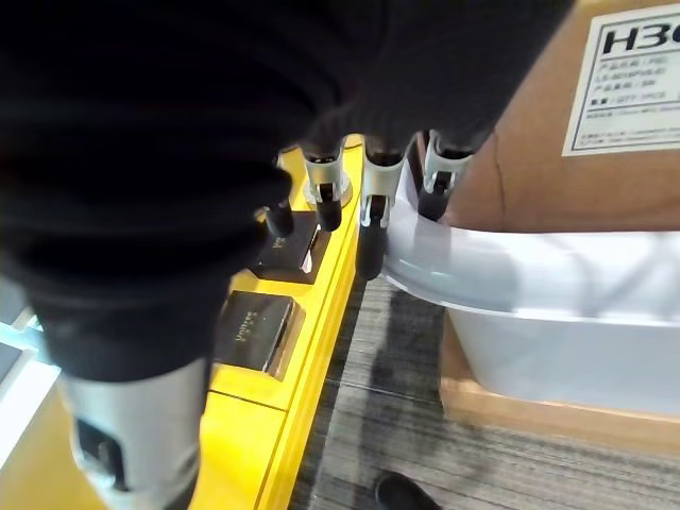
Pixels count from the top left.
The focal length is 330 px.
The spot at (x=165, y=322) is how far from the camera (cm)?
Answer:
5.7 cm
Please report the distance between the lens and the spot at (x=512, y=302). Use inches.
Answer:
5.5 in
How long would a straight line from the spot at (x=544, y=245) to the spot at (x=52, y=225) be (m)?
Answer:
0.154 m
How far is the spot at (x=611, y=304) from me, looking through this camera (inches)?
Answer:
5.1 in
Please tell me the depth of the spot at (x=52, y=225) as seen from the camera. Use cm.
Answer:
4.9 cm
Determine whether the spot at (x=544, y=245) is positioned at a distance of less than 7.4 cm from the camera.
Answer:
nope
